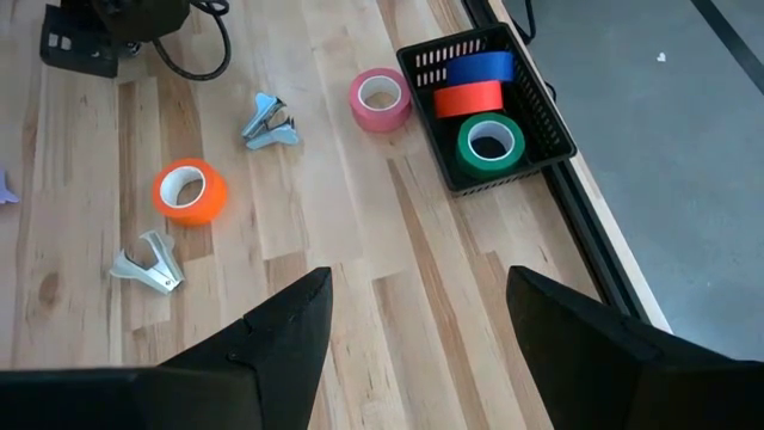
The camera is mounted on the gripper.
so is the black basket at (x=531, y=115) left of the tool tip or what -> No
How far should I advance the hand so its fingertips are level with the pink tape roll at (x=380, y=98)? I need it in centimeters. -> 33.1 cm
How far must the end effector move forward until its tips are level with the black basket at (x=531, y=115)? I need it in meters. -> 0.274 m
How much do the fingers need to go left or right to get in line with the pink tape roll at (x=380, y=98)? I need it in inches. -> 0.8 in left
